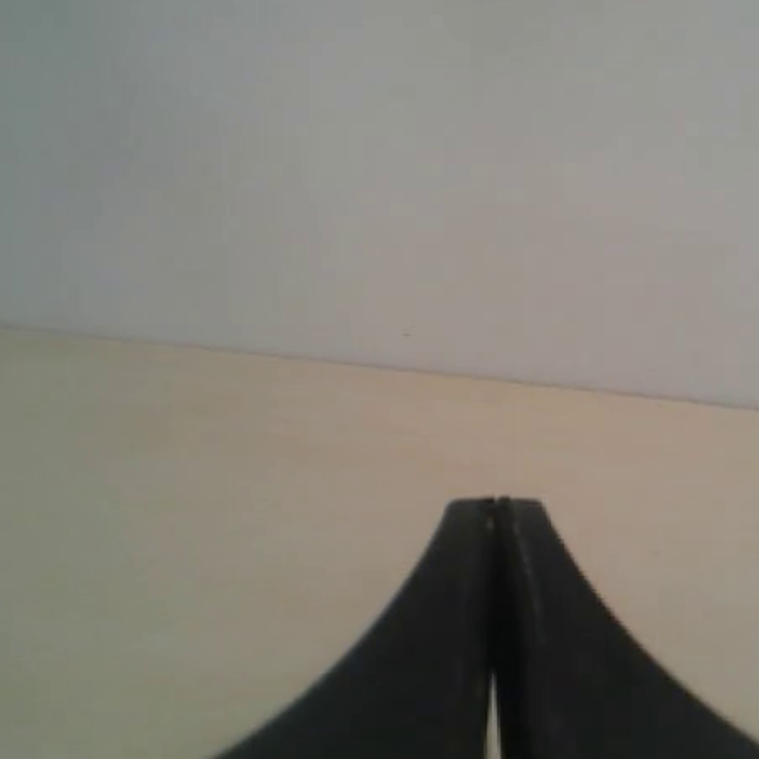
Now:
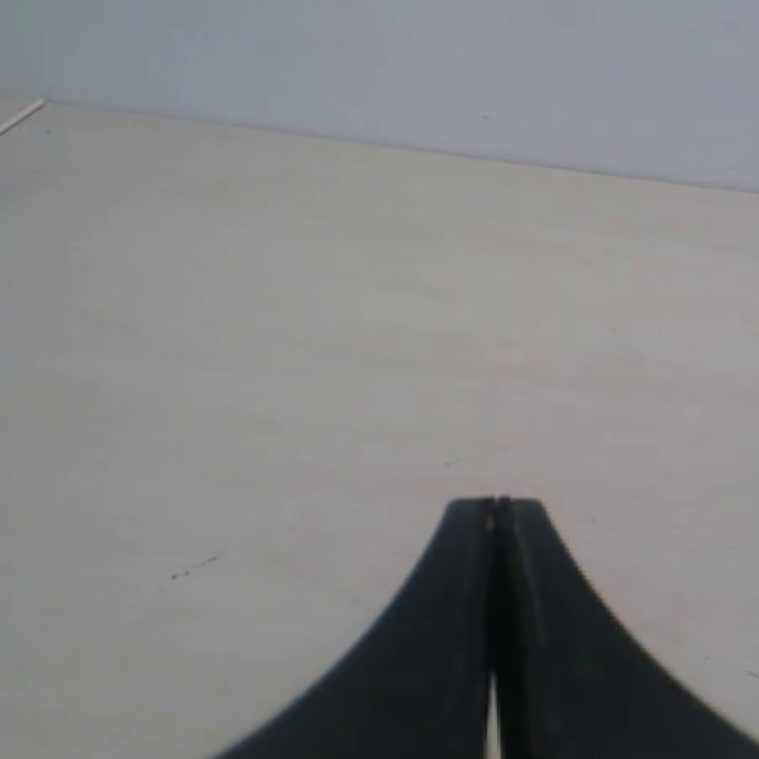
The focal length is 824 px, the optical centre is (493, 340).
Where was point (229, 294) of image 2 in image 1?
[161, 538]
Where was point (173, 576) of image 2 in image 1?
out of view
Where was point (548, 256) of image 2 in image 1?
[470, 479]
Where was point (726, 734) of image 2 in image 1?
on the gripper
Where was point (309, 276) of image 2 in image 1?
[241, 513]
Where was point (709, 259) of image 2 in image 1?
[619, 478]
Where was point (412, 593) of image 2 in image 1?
on the gripper
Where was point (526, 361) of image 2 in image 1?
hidden
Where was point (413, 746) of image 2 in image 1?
on the gripper
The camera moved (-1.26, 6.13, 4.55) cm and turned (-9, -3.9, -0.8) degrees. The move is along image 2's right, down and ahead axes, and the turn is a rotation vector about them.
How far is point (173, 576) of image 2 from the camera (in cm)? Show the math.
In image 1: out of view, so can't triangulate
Depth ≈ 31.3 cm
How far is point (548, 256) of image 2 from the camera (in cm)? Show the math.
In image 1: (470, 479)
Lens distortion: small
With the camera's turn undone = (470, 479) rotated by (9, 3.9, 0.8) degrees = (525, 348)
Disparity in y = 348 − 256 = 92 px
Pixels from centre = 348 − 340 = 8 px
Depth = (focal length × move down − pixels from centre × move ahead) / disparity = (824 × 6.13 − 8 × 4.55) / 92 = (5051.12 − 36.4) / 92 = 5014.72 / 92 = 54.5 cm
